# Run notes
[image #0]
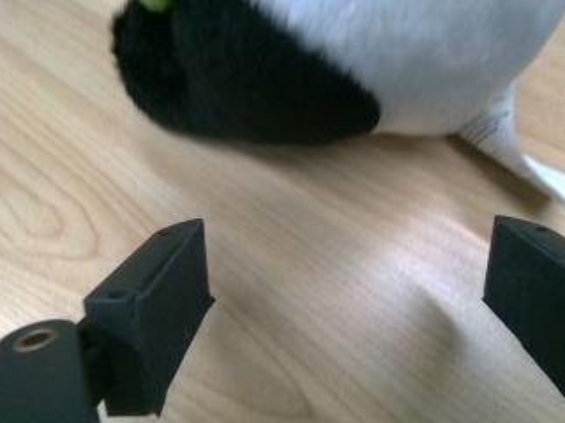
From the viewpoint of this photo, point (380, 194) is 12.9 centimetres away.
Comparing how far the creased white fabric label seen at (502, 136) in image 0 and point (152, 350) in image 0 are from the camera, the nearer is point (152, 350) in image 0.
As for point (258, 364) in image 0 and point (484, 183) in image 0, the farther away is point (484, 183) in image 0.
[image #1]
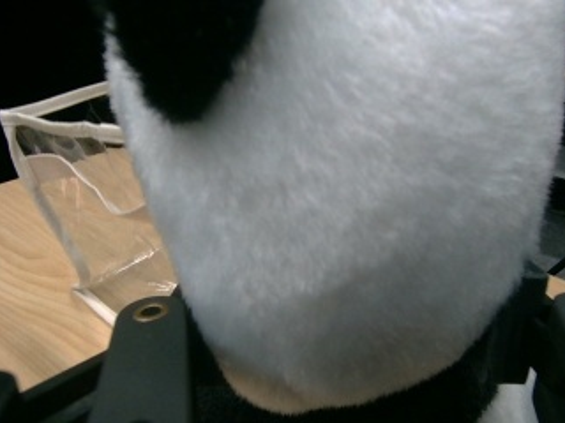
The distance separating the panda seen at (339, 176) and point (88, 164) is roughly 29.0 centimetres.
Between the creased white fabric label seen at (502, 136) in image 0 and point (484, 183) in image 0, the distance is 1.8 centimetres.
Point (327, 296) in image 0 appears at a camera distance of 11.3 centimetres.
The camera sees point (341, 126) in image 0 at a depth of 10.1 centimetres.
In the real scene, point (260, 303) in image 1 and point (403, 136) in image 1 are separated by 3.3 centimetres, point to point.
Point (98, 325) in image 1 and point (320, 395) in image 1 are 36.3 centimetres apart.
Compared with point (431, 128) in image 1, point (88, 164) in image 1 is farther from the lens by 24.9 centimetres.
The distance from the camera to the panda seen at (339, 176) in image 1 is 5.0 centimetres.
